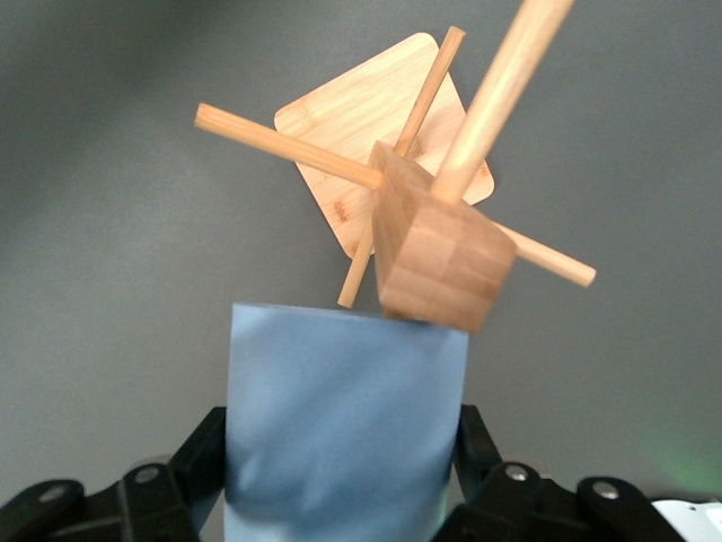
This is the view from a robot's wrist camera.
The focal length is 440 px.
the surface at [29, 242] depth value: 0.453 m
range to the surface at [605, 157]: 0.421 m
camera proximity the surface at [123, 163] vs the surface at [334, 339]: the surface at [334, 339]
the surface at [367, 41] depth value: 0.391 m
